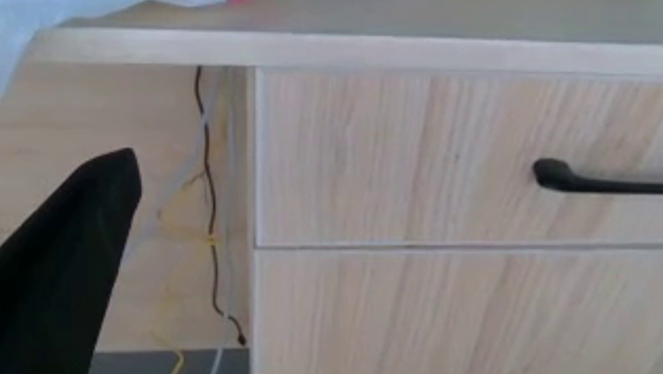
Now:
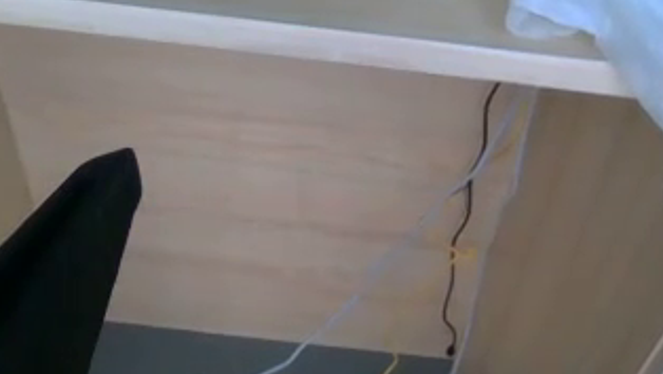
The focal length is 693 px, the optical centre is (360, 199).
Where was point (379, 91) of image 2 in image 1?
[83, 84]
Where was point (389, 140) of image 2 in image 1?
[112, 134]
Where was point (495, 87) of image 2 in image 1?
[200, 68]
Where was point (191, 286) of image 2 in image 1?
out of view
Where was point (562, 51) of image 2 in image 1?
out of view
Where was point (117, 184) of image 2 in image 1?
on the gripper
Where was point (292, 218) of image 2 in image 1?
hidden
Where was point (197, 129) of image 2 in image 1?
out of view
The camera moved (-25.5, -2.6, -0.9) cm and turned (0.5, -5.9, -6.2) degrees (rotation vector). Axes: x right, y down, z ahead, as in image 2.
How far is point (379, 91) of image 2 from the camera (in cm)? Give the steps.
Match in image 1: (83, 84)
Lens distortion: small
With the camera's turn undone = (83, 84) rotated by (-0.5, 5.9, 6.2) degrees = (176, 70)
Parallax in x = 176 - 379 = -203 px
Pixels from centre = 176 - 360 = -184 px
Depth = (focal length * move right - pixels from centre * move ahead) / parallax = (693 * (-25.5) - (-184) * (-0.9)) / (-203) = (-17671.5 - 165.6) / (-203) = -17837.1 / (-203) = 87.9 cm
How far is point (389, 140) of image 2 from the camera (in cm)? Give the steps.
Match in image 1: (112, 134)
Lens distortion: small
With the camera's turn undone = (112, 134) rotated by (-0.5, 5.9, 6.2) degrees = (198, 120)
Parallax in x = 198 - 389 = -191 px
Pixels from centre = 198 - 360 = -162 px
Depth = (focal length * move right - pixels from centre * move ahead) / parallax = (693 * (-25.5) - (-162) * (-0.9)) / (-191) = (-17671.5 - 145.8) / (-191) = -17817.3 / (-191) = 93.3 cm
